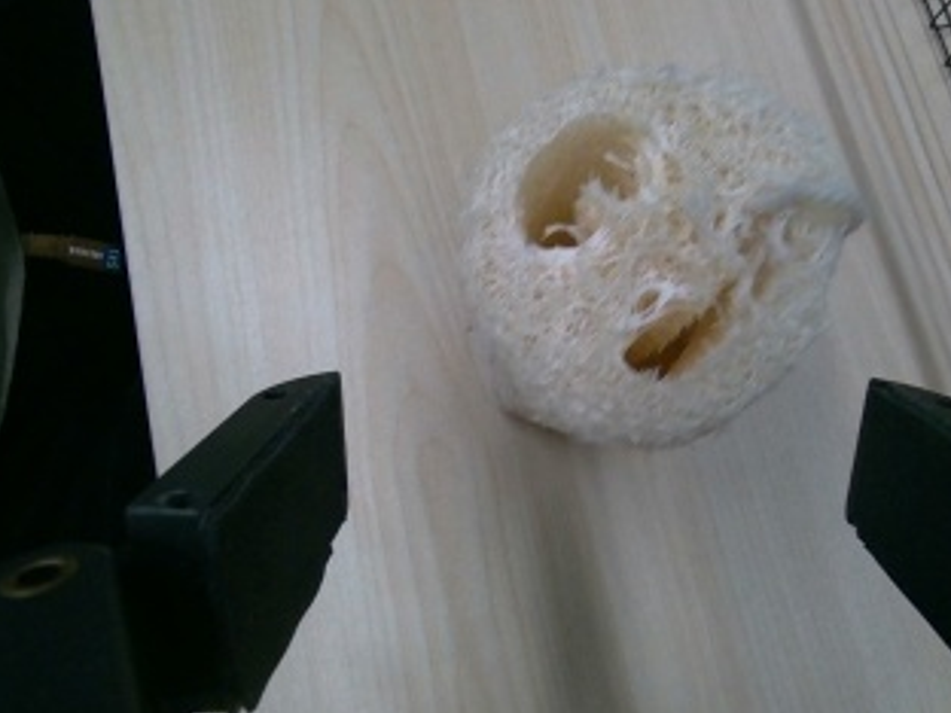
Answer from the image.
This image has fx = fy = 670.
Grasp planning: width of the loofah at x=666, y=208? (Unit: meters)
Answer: 0.059
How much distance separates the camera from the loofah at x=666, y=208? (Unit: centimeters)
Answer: 10.7
